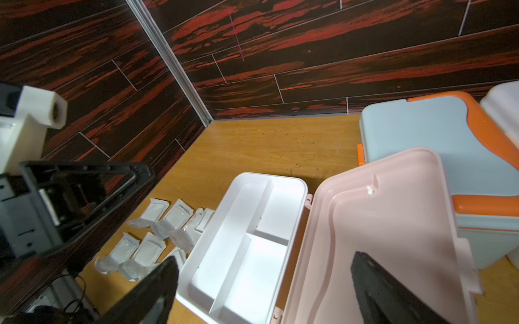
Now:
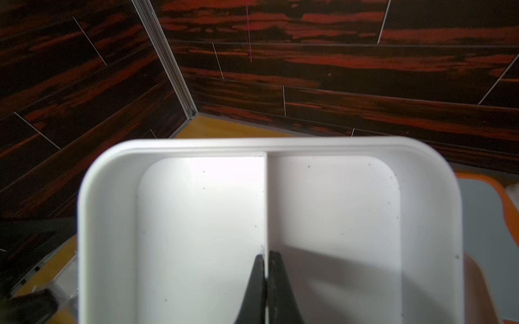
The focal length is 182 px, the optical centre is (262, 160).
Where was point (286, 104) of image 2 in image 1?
[281, 90]
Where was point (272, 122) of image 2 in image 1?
[273, 112]
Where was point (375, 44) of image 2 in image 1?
[339, 10]
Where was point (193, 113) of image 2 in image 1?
[209, 122]
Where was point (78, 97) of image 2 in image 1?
[119, 117]
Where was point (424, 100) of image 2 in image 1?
[403, 48]
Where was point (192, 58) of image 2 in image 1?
[200, 73]
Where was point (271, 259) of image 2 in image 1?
moved
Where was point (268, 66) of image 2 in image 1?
[257, 59]
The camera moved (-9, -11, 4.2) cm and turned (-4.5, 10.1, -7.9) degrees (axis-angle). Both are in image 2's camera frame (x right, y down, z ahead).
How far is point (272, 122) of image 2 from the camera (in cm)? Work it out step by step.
Match in image 1: (273, 112)
Lens distortion: small
Without the rotation = (273, 112) rotated by (4.5, -10.1, 7.9) degrees = (248, 96)
Shift in y = 96 - 122 = -26 px
Pixels from centre = 96 - 160 = -64 px
Depth = (focal length · move down - pixels from centre · move ahead) / shift = (182 · (-11) - (-64) · 4.2) / (-26) = (-2002 - (-268.8)) / (-26) = -1733.2 / (-26) = 66.7 cm
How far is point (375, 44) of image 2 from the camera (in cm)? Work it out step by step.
Match in image 1: (339, 10)
Lens distortion: small, but non-square pixels can throw off triangulation
Depth by eye ≈ 39.0 cm
